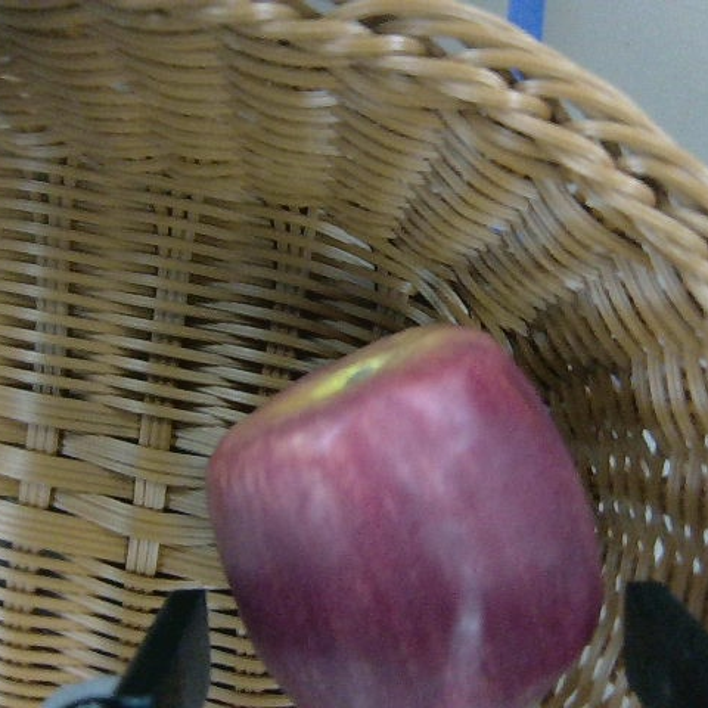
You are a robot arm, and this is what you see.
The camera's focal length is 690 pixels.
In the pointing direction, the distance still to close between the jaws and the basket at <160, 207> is 3.3 cm.
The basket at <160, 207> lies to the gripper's left.
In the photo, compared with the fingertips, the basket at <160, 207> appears higher.
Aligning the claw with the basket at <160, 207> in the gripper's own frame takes 6.6 cm left and 9.4 cm up.
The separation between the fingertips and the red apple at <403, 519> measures 4.6 cm.
